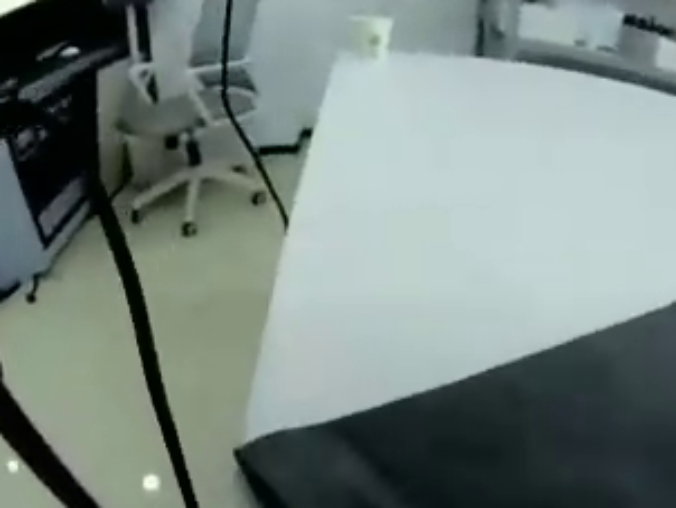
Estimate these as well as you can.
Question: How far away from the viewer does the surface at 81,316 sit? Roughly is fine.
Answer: 147 cm.

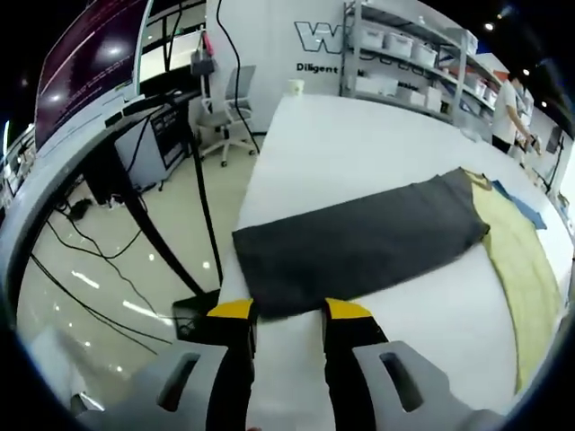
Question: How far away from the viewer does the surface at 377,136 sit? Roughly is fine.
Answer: 39 cm.

